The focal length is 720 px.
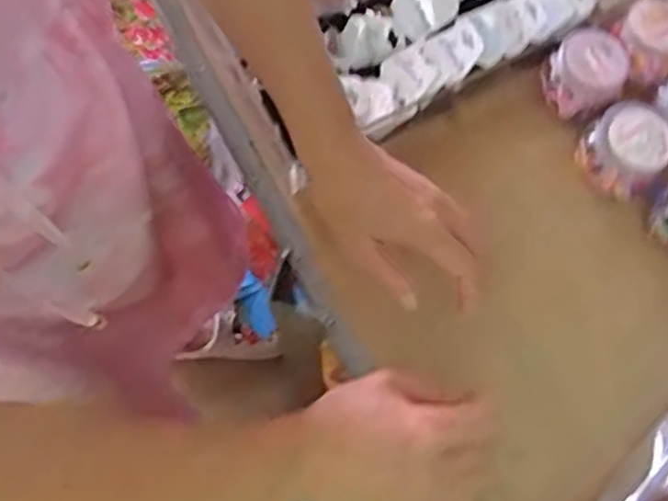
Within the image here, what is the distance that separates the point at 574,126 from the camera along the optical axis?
55.3 centimetres

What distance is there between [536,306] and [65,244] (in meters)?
0.33

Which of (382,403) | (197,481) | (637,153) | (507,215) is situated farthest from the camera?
(507,215)

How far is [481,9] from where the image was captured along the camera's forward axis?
0.55 metres

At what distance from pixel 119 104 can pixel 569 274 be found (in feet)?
1.12

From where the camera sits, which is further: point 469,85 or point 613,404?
point 469,85

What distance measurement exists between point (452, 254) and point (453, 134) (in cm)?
15.5

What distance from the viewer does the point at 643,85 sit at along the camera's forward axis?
1.804 ft

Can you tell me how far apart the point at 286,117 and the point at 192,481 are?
8.04 inches

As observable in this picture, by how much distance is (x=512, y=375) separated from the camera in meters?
0.52

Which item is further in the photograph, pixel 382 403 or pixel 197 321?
pixel 197 321

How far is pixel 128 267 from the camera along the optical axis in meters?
0.56

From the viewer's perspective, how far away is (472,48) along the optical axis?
0.54 metres

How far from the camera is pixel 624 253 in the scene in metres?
0.53

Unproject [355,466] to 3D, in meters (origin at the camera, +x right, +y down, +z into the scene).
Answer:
(0.013, 0.112, 0.408)

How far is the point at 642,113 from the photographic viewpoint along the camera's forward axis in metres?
0.50

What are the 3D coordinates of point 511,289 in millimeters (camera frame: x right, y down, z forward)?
(135, 26, 542)

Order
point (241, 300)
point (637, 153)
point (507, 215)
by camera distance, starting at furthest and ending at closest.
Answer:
point (241, 300)
point (507, 215)
point (637, 153)

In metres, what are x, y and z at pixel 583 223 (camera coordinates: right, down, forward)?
(0.193, -0.023, 0.542)

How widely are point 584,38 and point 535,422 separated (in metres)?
0.28

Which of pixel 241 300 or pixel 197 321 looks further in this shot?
pixel 241 300

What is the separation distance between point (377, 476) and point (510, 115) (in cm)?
29.8

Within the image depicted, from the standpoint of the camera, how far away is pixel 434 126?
0.56 m
